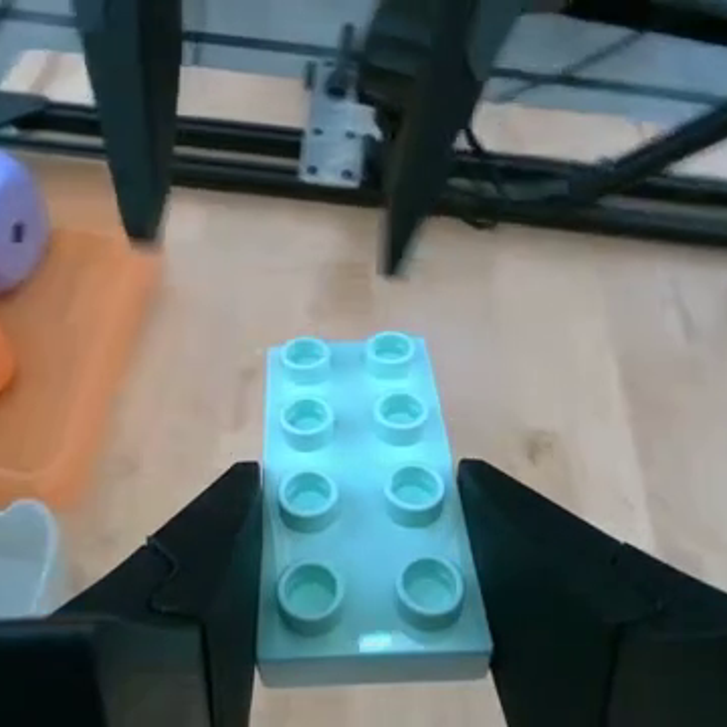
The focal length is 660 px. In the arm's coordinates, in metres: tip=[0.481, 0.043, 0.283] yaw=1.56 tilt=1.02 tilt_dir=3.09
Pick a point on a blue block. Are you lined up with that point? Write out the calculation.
Blue block: at (372, 618)
Going straight down, the gripper lands at: (360, 484)
Gap right in the picture ≈ -0.001 m
Gap up in the picture ≈ -0.024 m
Picture right, in the arm's axes = (cos(yaw), sin(yaw)) = (cos(1.56), sin(1.56)) = (0.011, 1.000)
Picture up, in the arm's axes = (-sin(yaw), cos(yaw)) = (-1.000, 0.011)
Move = gap right × picture right + gap up × picture up = -0.001 × (0.011, 1.000) + (-0.024) × (-1.000, 0.011) = (0.024, -0.001) m
Goal = tip + move = (0.481, 0.043) + (0.024, -0.001) = (0.505, 0.042) m
Length of the move = √(0.024² + (-0.001)²) = 0.024 m
Lined up (within 0.02 m)? 0.024 ≥ 0.02, so no
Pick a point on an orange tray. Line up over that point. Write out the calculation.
Orange tray: at (15, 453)
Going straight down, the gripper lands at: (360, 484)
Gap right in the picture ≈ -0.176 m
Gap up in the picture ≈ 0.162 m
Picture right, in the arm's axes = (cos(yaw), sin(yaw)) = (cos(1.56), sin(1.56)) = (0.011, 1.000)
Picture up, in the arm's axes = (-sin(yaw), cos(yaw)) = (-1.000, 0.011)
Move = gap right × picture right + gap up × picture up = -0.176 × (0.011, 1.000) + 0.162 × (-1.000, 0.011) = (-0.164, -0.174) m
Goal = tip + move = (0.481, 0.043) + (-0.164, -0.174) = (0.317, -0.131) m
Length of the move = √((-0.164)² + (-0.174)²) = 0.239 m
Lined up already (within 0.02 m)? 0.239 ≥ 0.02, so no
